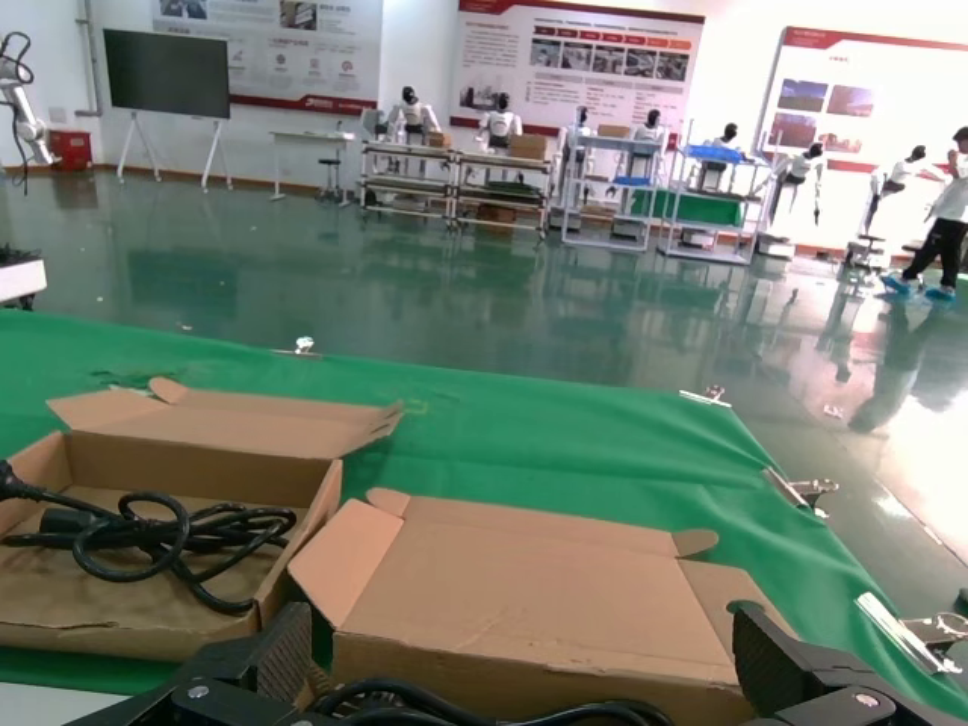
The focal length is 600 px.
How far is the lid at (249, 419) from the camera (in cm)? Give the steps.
Actual size: about 31.2 cm
Opposite edges: (58, 399), (389, 435)
Apparent size = sqrt((389 - 58)^2 + (435 - 399)^2) = 333 px
Depth = focal length * actual size / apparent size = 600 * 31.2 / 333 = 56.2 cm
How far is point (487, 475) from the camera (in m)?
0.590
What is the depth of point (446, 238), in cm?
539.9
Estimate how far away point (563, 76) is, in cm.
578.7
